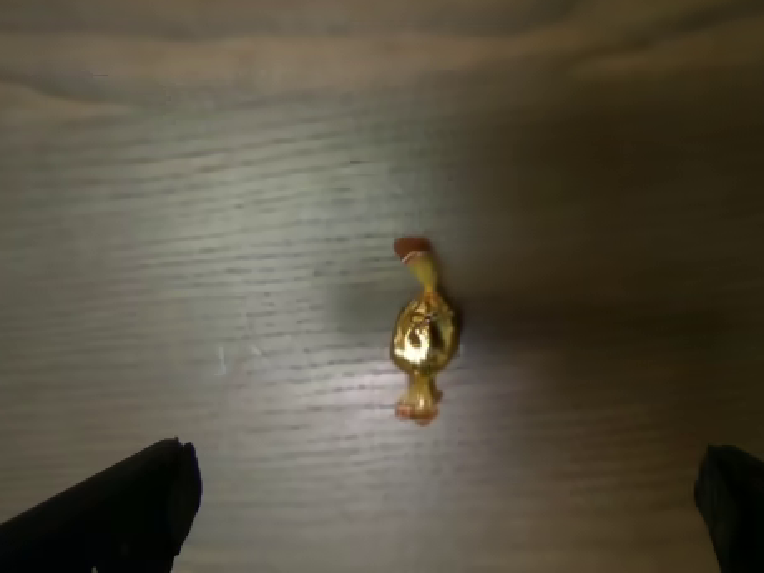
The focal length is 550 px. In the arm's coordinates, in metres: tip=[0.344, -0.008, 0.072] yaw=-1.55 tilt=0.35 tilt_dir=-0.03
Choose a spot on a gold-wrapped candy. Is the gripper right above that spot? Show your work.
Gold-wrapped candy: at (426, 339)
Where the gripper would land: (452, 340)
Offset right in the picture ≈ -0.008 m
Offset up in the picture ≈ 0.000 m
Picture right, in the arm's axes = (cos(yaw), sin(yaw)) = (cos(-1.55), sin(-1.55)) = (0.021, -1.000)
Picture up, in the arm's axes = (-sin(yaw), cos(yaw)) = (1.000, 0.021)
Move = offset right × picture right + offset up × picture up = -0.008 × (0.021, -1.000) + 0.000 × (1.000, 0.021) = (0.000, 0.008) m
New position = tip + move = (0.344, -0.008) + (0.000, 0.008) = (0.344, 0.000) m
Length of the move = √(0.000² + 0.008²) = 0.008 m
Lined up (within 0.02 m)? 0.008 < 0.02, so yes
